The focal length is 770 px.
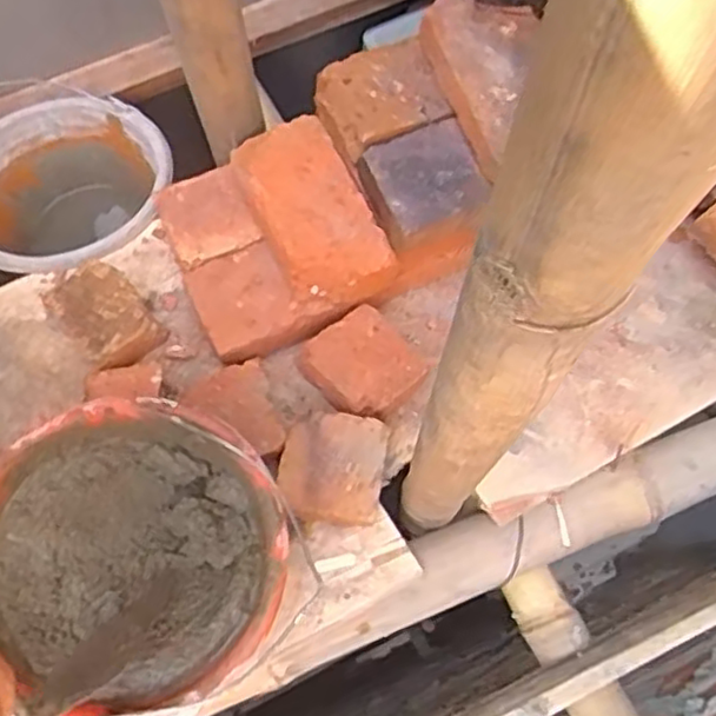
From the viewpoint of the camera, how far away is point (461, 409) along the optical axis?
15.21 inches

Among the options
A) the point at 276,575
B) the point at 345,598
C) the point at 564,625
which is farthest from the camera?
the point at 564,625

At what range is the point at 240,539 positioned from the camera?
633 mm

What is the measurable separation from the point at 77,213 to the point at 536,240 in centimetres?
92.3

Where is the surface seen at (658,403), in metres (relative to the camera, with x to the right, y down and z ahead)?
(0.325, 0.049, 0.831)

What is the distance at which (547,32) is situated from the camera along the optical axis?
0.16 metres

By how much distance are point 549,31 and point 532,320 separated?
0.12 metres

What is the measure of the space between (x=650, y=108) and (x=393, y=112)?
0.63 meters

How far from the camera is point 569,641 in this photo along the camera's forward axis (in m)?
0.79

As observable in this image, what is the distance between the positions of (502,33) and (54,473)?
565 millimetres

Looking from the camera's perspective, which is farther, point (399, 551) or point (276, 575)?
point (399, 551)

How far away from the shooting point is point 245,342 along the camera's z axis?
75.2 cm

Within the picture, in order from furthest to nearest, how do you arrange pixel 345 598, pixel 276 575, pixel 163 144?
pixel 163 144, pixel 345 598, pixel 276 575

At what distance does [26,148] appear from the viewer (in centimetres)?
94.8

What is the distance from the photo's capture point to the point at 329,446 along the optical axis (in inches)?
28.70

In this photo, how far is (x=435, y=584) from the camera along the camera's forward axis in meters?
0.74

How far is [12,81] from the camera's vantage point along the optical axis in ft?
3.02

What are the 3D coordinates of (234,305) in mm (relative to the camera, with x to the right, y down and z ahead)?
(-123, -52, 768)

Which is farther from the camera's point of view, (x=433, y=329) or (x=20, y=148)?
(x=20, y=148)

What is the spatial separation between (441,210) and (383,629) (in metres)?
0.40

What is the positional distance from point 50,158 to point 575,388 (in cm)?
71.8

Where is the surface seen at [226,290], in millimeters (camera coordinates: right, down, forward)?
(-133, -68, 776)
